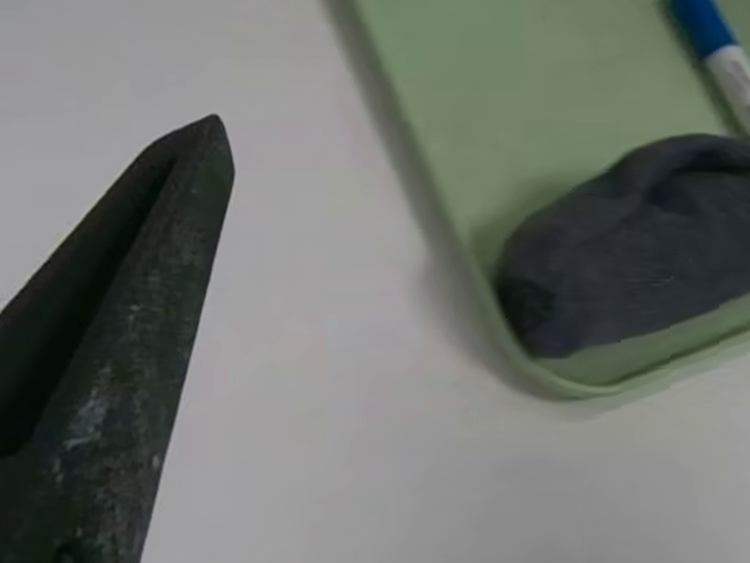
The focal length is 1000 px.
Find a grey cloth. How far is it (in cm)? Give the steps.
Position in the image: (683, 231)
Endpoints: (624, 159), (695, 315)
Span in pixels = √((695 - 624)² + (315 - 159)²) = 171 px
True span ≈ 5.7 cm
Depth = focal length × true span / span in pixels = 1000 × 5.7 / 171 = 33.3 cm
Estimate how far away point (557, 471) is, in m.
0.328
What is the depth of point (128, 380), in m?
0.089
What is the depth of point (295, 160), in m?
0.353
